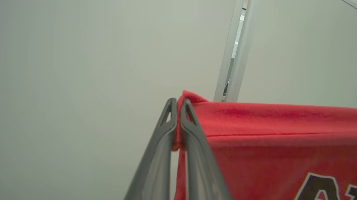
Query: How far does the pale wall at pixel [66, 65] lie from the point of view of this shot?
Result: The depth is 38.7 cm.
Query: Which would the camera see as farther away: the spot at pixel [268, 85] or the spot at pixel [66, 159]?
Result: The spot at pixel [268, 85] is the farther one.
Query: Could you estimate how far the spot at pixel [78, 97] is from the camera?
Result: Its depth is about 40.8 cm.
